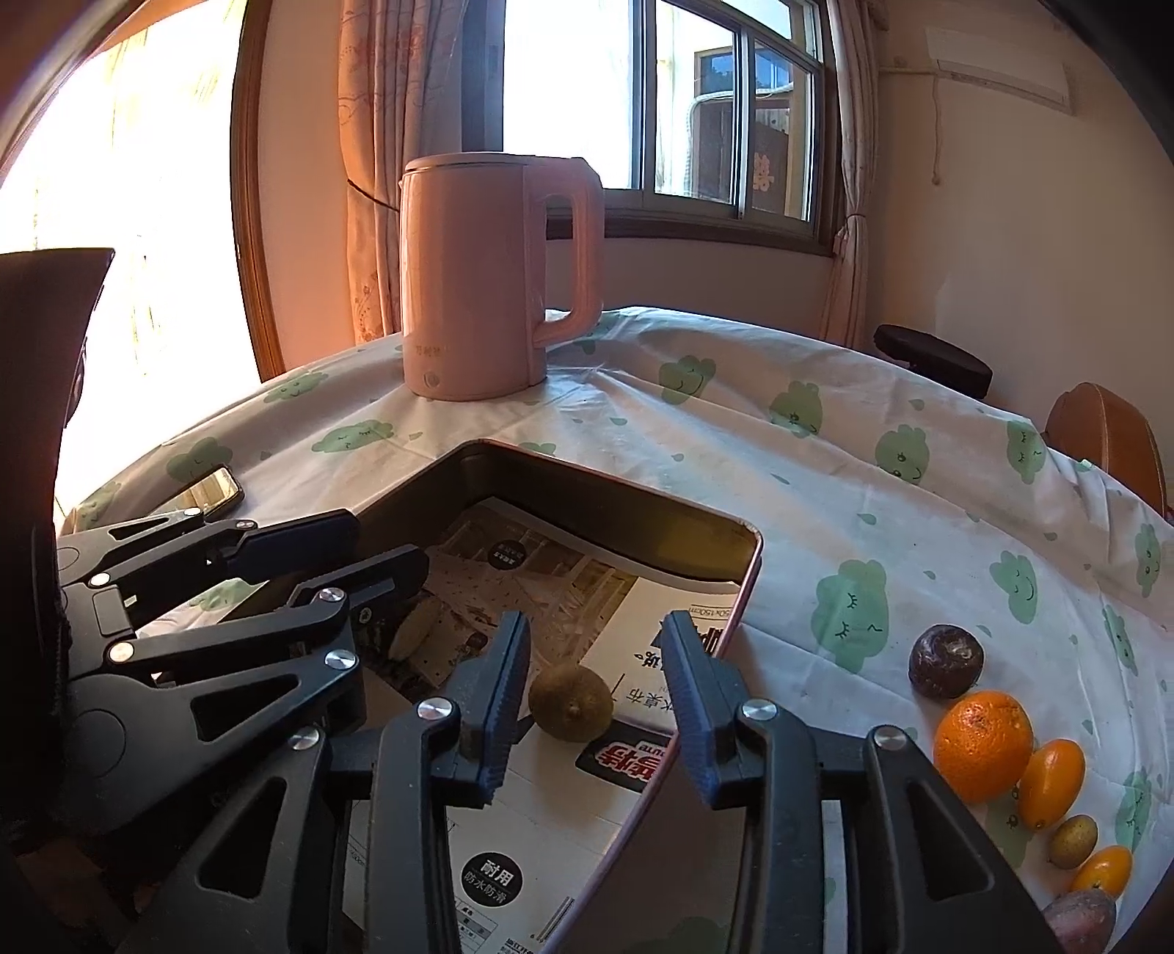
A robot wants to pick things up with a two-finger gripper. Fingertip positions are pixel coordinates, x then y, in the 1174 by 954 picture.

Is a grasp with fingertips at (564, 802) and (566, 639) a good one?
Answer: Yes

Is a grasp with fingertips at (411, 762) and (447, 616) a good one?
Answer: No

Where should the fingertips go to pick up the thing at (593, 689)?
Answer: [[564, 770], [577, 664]]

